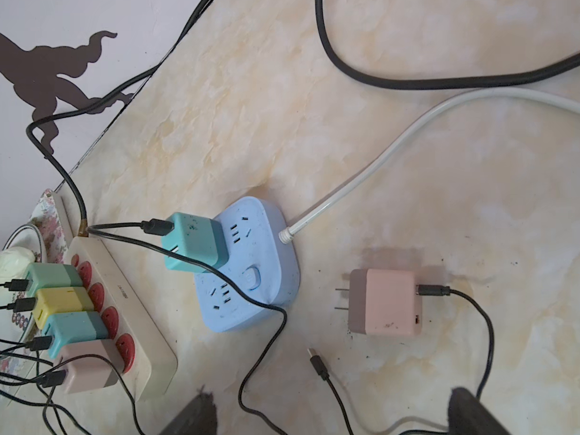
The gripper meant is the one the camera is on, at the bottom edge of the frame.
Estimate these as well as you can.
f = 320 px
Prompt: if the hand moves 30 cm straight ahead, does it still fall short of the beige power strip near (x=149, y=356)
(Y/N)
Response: N

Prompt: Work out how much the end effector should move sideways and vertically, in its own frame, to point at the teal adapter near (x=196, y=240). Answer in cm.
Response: The in-plane displacement from the gripper axis to the teal adapter near (x=196, y=240) amounts to 11.3 cm to the left and 3.7 cm down.

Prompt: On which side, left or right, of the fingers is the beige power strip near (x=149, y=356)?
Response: Left, judging by the image.

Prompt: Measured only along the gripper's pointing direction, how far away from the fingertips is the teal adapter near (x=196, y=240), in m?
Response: Roughly 0.167 m.

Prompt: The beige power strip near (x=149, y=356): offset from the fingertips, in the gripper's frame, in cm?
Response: Move the gripper 18.8 cm to the left, 16.6 cm down and 17.3 cm forward.

